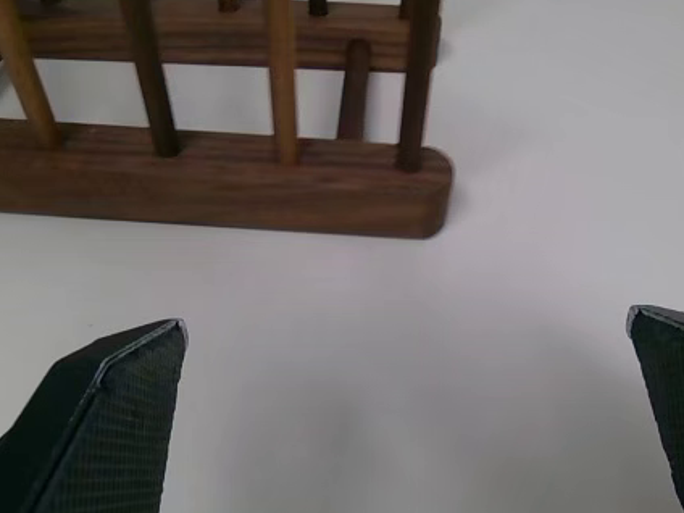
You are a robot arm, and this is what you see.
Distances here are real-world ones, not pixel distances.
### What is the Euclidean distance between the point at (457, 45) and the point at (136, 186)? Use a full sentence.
A straight line from the point at (457, 45) to the point at (136, 186) would be 16.4 centimeters long.

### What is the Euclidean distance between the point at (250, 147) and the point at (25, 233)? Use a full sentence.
A straight line from the point at (250, 147) to the point at (25, 233) would be 8.1 centimeters long.

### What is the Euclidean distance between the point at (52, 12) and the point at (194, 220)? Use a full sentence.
A straight line from the point at (52, 12) to the point at (194, 220) would be 13.5 centimeters long.

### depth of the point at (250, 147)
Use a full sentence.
The z-distance from the camera to the point at (250, 147) is 20.0 centimeters.

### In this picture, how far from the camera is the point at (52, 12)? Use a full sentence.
The point at (52, 12) lies at roughly 27.1 centimeters from the camera.

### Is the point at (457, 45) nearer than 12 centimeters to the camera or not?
no

